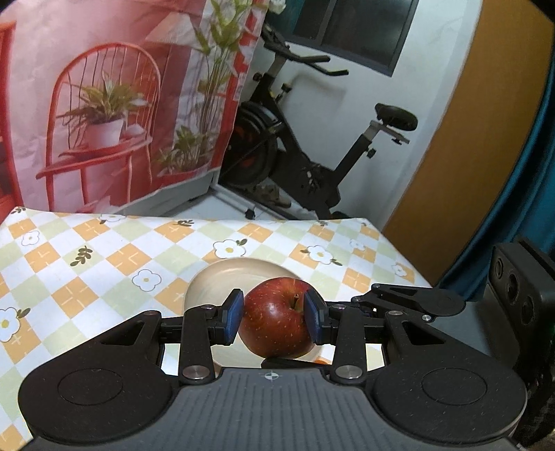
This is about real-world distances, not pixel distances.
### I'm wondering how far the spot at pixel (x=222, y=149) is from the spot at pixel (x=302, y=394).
My estimate is 136.3 centimetres.

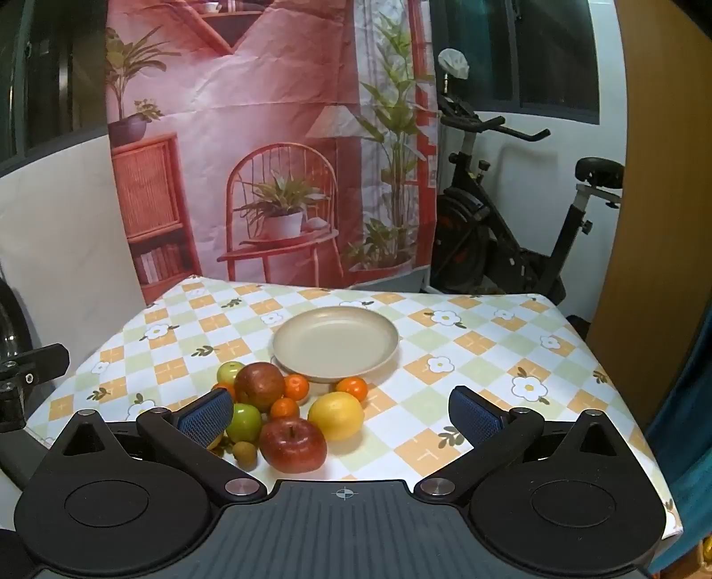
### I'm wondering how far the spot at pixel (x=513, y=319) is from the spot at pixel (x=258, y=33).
My estimate is 110.6 centimetres.

